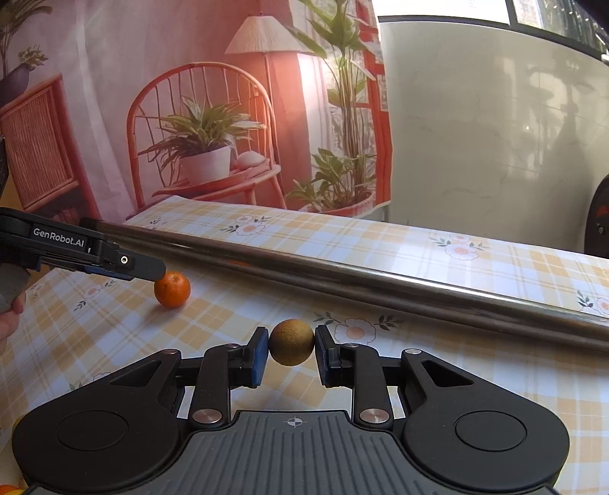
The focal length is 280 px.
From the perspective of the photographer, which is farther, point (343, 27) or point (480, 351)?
point (343, 27)

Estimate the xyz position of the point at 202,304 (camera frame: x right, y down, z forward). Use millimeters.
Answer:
(-84, 36, 258)

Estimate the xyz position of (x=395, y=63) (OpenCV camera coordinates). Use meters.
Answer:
(0.425, -0.830, 0.886)

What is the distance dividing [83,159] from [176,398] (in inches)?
28.18

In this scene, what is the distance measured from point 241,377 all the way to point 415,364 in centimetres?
5.7

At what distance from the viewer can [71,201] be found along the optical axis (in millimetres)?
540

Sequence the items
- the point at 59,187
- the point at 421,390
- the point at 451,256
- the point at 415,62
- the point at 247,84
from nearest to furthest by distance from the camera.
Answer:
1. the point at 421,390
2. the point at 451,256
3. the point at 59,187
4. the point at 247,84
5. the point at 415,62

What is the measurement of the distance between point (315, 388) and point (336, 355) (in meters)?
0.083

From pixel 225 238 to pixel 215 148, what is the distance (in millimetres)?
443

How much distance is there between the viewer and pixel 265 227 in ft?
1.249

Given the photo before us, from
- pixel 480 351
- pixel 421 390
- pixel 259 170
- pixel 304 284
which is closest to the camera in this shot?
pixel 421 390

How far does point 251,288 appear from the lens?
268mm

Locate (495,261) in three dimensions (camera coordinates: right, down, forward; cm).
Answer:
(21.7, -0.5, 24.7)

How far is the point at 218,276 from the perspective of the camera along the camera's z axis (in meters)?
0.293

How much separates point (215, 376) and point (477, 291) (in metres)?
0.185

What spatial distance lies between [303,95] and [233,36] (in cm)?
28.3

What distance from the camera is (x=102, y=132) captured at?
20.49 inches

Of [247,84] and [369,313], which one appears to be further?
[247,84]

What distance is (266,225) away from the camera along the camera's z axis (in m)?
0.384

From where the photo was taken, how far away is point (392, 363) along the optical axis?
0.284 feet

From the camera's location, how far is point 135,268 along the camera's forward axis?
187 millimetres

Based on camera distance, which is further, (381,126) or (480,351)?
(381,126)

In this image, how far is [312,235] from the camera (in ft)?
1.127
